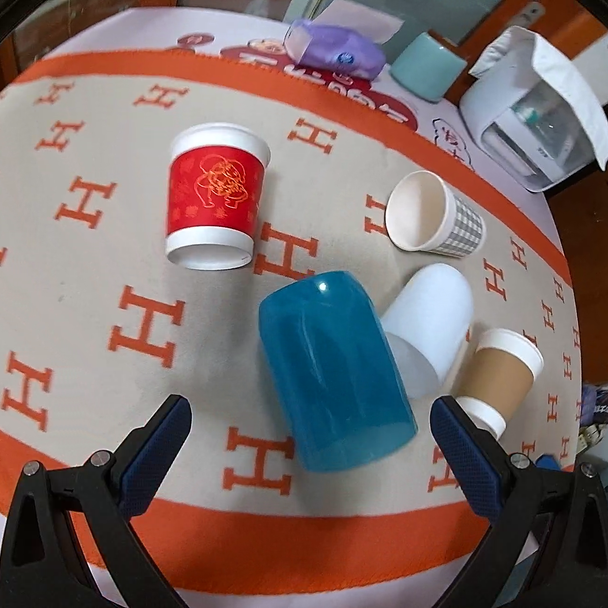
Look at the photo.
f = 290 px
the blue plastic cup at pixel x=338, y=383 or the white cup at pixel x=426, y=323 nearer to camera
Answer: the blue plastic cup
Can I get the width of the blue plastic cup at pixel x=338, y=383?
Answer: 67mm
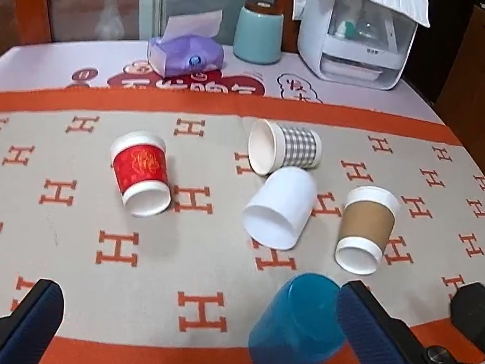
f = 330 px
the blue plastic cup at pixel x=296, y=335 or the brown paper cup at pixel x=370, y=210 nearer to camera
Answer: the blue plastic cup
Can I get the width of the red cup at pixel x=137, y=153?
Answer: 59mm
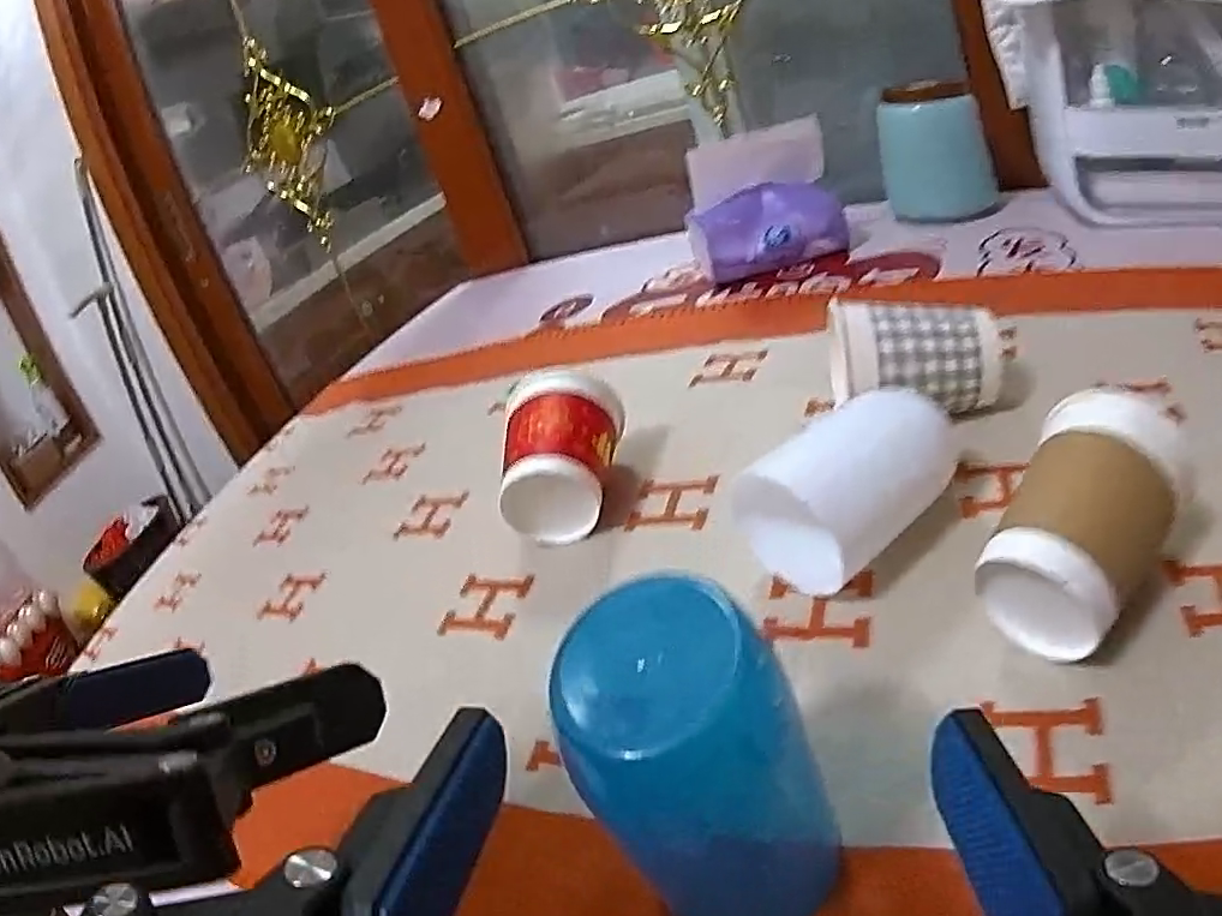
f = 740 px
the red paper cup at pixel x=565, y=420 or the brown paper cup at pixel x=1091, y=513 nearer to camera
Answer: the brown paper cup
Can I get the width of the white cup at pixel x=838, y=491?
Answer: 60mm
